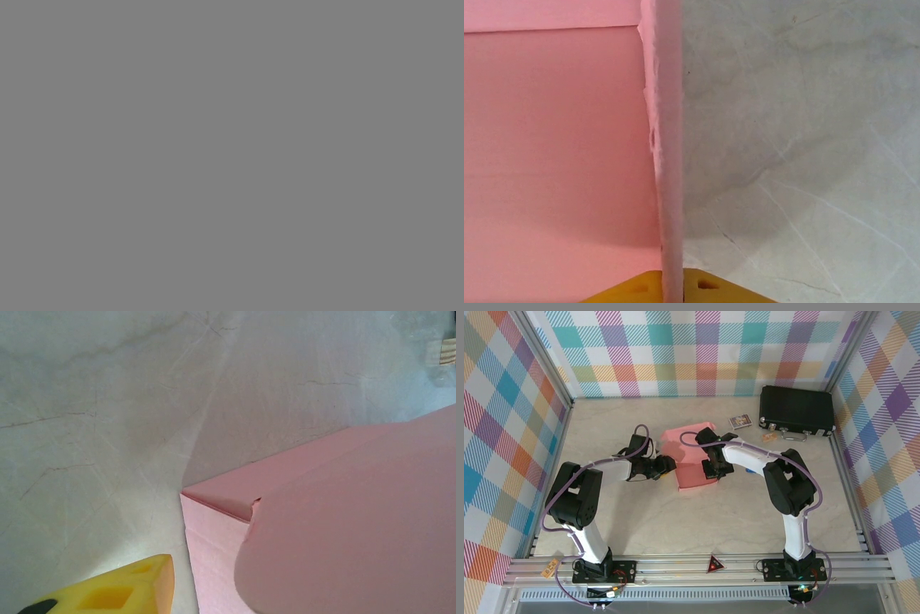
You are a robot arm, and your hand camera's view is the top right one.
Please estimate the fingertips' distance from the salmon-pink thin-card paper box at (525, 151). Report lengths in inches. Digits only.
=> 2.4
